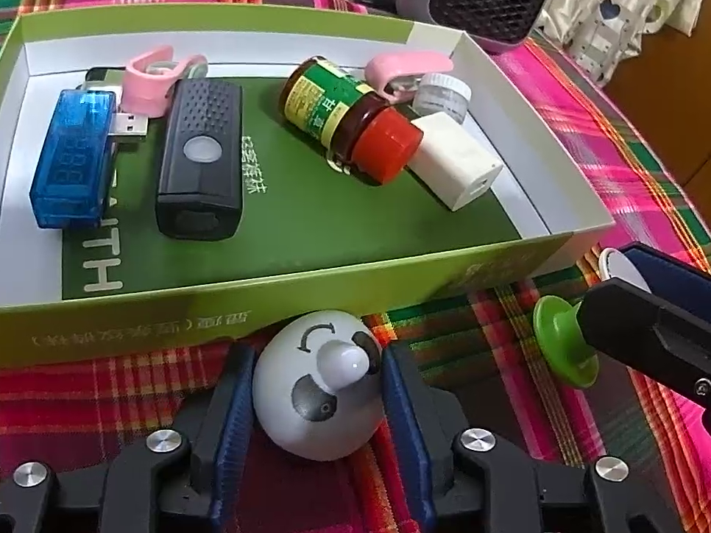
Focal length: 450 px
> If the blue USB tester gets picked up only if it is not farther from the camera than the white charger, does the blue USB tester get picked up? Answer in JSON.
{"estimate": "yes"}
> To move the view from the blue USB tester over to the white charger, should the frame pan right or left? Answer in JSON.
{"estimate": "right"}
> To correct an aim that landed on the white egg-shaped toy when the blue USB tester was the target, which way in the image should it move, right or left? Answer in JSON.
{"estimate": "left"}
> Reading the image line by line, starting at the top like a page of text, which of the white egg-shaped toy or the blue USB tester comes earlier? Answer in JSON.
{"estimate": "the blue USB tester"}
> Treating the image as a 2D array with row 0 at the bottom, is the white egg-shaped toy in a lower-numbered row than the blue USB tester? Answer in JSON.
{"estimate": "yes"}
> Suppose the picture is spun 180°: on which side of the white charger does the white egg-shaped toy land, right or left? Answer in JSON.
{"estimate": "right"}
